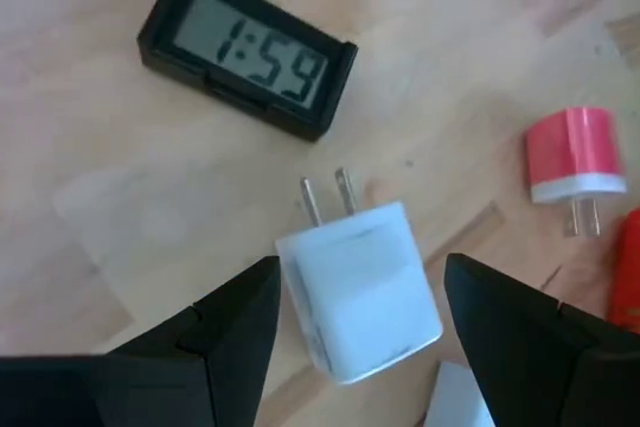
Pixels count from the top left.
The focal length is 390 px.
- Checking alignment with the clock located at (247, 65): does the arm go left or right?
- I'm going with left.
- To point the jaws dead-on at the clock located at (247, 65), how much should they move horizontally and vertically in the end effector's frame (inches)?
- The alignment correction needed for the clock located at (247, 65) in the gripper's own frame is 1.6 in left and 2.2 in up.
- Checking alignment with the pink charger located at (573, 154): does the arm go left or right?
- I'm going with right.
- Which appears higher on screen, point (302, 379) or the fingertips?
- The fingertips are higher in the image.
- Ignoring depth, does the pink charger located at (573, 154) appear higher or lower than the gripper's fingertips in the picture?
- In the picture, the pink charger located at (573, 154) appears higher than the gripper's fingertips.
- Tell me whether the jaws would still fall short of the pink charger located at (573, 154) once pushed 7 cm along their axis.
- no
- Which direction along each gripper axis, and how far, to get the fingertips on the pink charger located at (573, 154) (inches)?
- In the tool frame, the offset from the fingertips to the pink charger located at (573, 154) is 3.2 in right, 0.9 in up and 2.1 in forward.
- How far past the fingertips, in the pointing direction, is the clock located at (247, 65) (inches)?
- Roughly 1.4 in.
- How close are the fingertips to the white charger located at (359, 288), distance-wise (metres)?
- The white charger located at (359, 288) is 0.006 m away.
